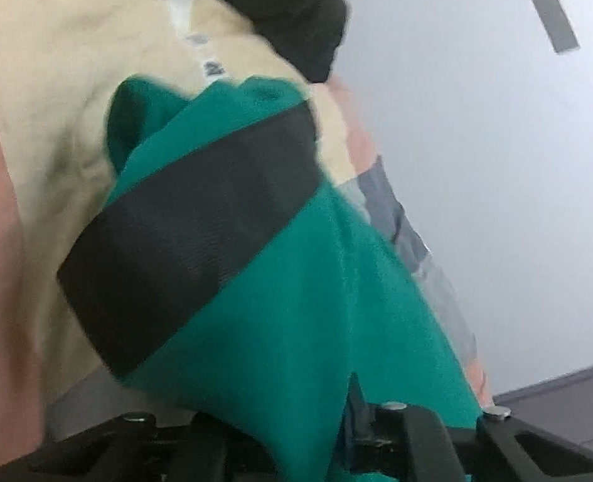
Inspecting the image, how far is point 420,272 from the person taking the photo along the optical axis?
24.76 inches

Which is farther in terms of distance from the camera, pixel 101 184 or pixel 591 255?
pixel 591 255

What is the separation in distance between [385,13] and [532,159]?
70.4cm

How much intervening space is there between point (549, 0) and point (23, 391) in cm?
166.8

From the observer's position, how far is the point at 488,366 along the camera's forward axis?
182.2 centimetres

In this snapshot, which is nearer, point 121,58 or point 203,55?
point 121,58

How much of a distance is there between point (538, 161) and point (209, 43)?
4.679 feet

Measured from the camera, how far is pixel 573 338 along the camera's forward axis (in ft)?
5.448

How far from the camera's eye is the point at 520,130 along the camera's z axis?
1.443 metres

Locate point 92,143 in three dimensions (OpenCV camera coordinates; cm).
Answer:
(-10.1, -5.0, 21.6)

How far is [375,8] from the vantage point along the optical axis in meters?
1.425

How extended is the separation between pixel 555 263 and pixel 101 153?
1.727 metres

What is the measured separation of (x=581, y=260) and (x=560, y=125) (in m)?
0.520

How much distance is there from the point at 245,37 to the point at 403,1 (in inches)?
47.59

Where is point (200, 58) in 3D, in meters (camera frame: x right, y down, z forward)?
(-0.075, -0.142, 0.340)

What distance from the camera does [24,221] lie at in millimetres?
166

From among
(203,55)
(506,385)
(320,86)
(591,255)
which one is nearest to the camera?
(203,55)

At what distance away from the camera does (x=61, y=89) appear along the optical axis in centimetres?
19.7

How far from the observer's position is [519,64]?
53.54 inches

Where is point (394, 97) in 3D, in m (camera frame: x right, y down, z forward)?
(0.327, -0.492, 1.529)

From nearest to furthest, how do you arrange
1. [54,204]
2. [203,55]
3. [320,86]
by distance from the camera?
[54,204], [203,55], [320,86]

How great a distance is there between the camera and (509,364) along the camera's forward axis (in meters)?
1.793

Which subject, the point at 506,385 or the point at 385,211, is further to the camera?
the point at 506,385
